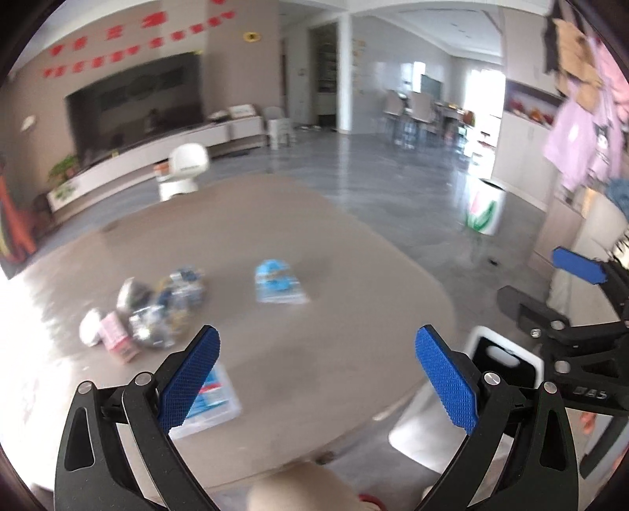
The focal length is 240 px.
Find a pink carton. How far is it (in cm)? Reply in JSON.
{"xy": [116, 335], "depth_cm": 19.9}
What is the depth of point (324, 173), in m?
1.875
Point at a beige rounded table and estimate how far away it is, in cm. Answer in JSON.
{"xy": [314, 244], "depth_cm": 38.2}
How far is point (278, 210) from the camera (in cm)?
47.3
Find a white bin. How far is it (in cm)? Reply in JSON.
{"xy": [424, 430], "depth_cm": 34.3}
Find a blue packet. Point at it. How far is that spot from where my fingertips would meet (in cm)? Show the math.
Where the fingertips would meet: at (315, 326), depth: about 13.1 cm
Blue packet: at (279, 282), depth: about 28.8 cm
Ahead = object depth - fingertip depth = 28.8 - 13.1 = 15.7 cm
Right of the fingertips: about -4.4 cm
Down from the fingertips: about -1.1 cm
Distance = sqrt(ahead^2 + right^2 + down^2) = sqrt(15.7^2 + (-4.4)^2 + (-1.1)^2) = 16.3 cm
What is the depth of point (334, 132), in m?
3.632
